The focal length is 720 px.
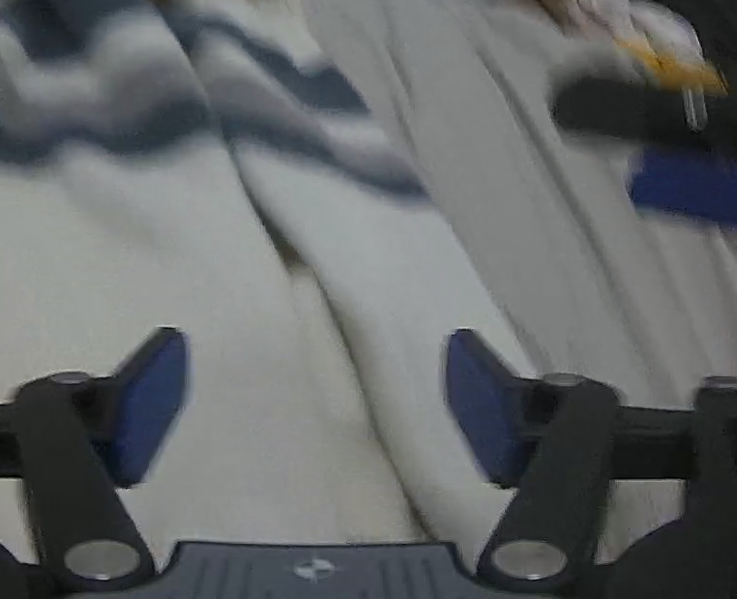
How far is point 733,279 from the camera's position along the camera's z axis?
53.6 centimetres

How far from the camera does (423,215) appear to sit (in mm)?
419

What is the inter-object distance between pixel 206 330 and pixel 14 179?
0.375ft

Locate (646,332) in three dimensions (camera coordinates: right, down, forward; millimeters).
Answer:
(182, 26, 454)

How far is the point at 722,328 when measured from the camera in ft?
1.610

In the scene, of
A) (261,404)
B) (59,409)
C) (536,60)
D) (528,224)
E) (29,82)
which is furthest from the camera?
(536,60)

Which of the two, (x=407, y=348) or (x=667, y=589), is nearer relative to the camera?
(x=667, y=589)

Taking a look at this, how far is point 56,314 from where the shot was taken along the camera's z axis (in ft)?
0.864

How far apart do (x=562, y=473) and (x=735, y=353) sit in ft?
1.516

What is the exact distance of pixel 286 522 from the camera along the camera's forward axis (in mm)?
255

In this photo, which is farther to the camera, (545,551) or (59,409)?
(59,409)

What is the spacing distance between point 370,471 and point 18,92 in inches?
10.26

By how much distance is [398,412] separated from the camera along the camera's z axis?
30.9cm

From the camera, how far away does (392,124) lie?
0.499m

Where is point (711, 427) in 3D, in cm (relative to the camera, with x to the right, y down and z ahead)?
(4.5, 1.8, 8.8)

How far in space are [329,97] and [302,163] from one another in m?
0.098

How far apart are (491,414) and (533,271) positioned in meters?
0.355

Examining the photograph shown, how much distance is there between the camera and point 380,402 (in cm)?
31.2

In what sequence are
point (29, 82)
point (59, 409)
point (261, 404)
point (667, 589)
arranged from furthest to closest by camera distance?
point (29, 82)
point (261, 404)
point (59, 409)
point (667, 589)

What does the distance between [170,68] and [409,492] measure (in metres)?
0.259

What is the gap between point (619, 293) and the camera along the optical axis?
0.472 meters

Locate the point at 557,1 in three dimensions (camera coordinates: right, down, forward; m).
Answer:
(0.332, -0.499, 1.140)
